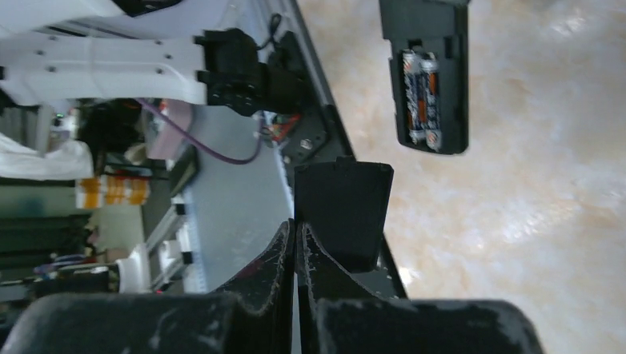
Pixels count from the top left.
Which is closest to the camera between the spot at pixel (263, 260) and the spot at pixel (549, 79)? the spot at pixel (263, 260)
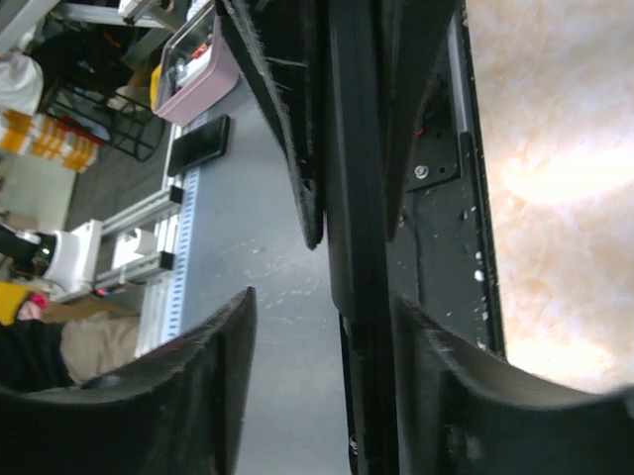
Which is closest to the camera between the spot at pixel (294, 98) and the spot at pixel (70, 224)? the spot at pixel (294, 98)
